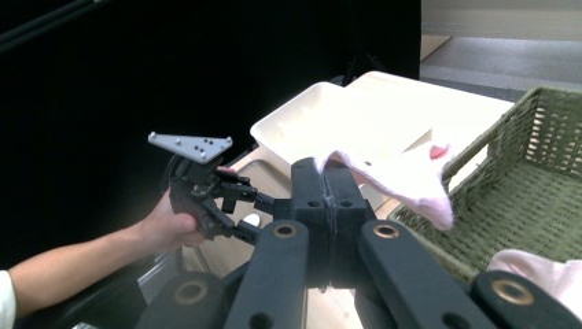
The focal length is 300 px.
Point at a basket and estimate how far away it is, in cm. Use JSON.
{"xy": [542, 170], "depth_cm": 39.0}
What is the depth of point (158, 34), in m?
1.17
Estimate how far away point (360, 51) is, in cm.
162.6
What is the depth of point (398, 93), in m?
0.64
